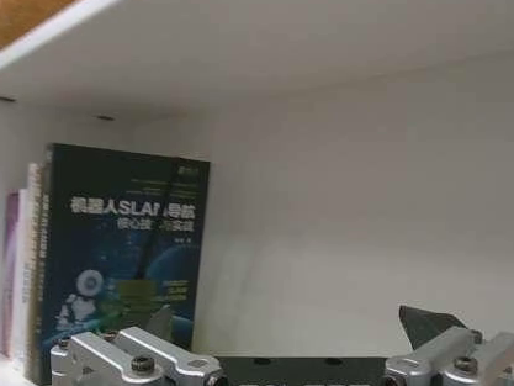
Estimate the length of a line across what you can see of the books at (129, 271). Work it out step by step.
True size ≈ 18.8 cm
Edges: (38, 262), (196, 279)
Size in the image = sqrt((196 - 38)^2 + (279 - 262)^2) = 159 px
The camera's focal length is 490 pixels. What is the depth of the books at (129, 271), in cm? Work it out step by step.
Depth = focal length * true size / size in the image = 490 * 18.8 / 159 = 57.9 cm
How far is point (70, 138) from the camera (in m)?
0.69
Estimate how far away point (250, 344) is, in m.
0.55
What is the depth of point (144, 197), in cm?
57.1
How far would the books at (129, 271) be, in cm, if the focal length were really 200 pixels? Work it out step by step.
Depth = focal length * true size / size in the image = 200 * 18.8 / 159 = 23.6 cm
